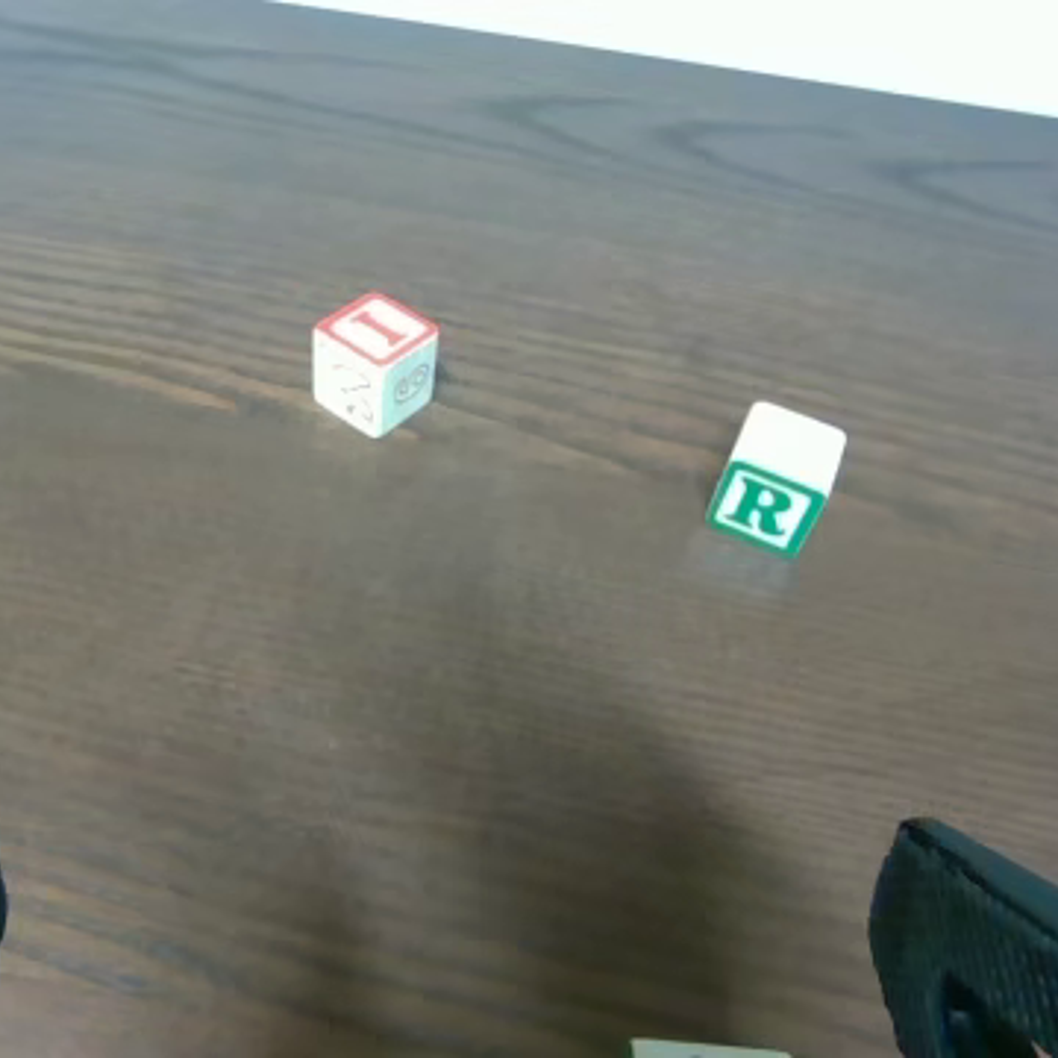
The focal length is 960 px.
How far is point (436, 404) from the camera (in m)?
0.328
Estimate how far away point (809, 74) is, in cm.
56.9
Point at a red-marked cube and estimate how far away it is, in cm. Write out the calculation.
Position in the image: (374, 339)
Edge pixels: (376, 292), (376, 436)
Size in the image = 436 − 292 = 144 px
True size ≈ 4.7 cm
Distance from the camera = focal length × true size / size in the image = 960 × 4.7 / 144 = 31.3 cm
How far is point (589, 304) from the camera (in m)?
0.374
